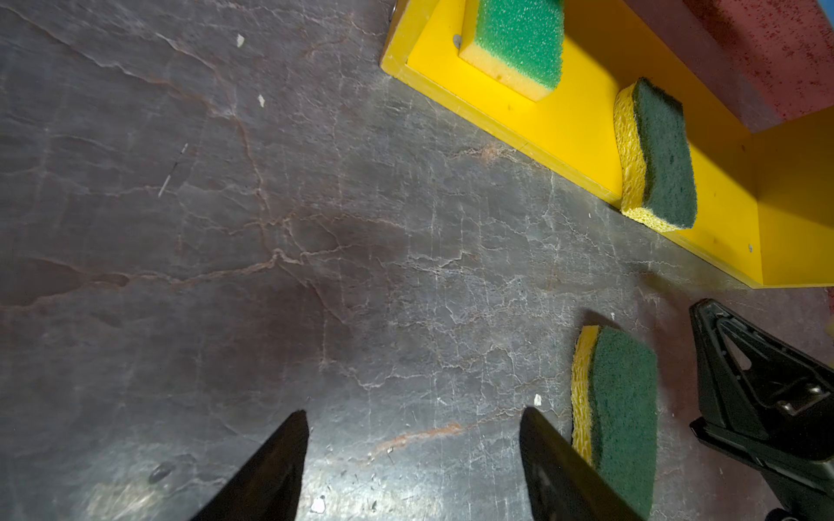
The approach-axis offset between the TCP and the dark green wavy-edged scouring sponge at (615, 364) is 88 mm.
Compared with the fingertips, the dark green wavy-edged scouring sponge at (615, 364) sits off to the side by 139 mm to the right.
